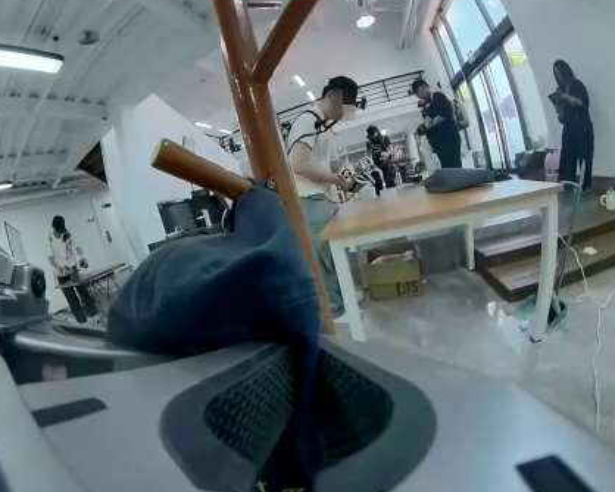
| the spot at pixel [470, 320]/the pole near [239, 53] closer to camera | The pole near [239, 53]. |
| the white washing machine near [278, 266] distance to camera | Not in view. |
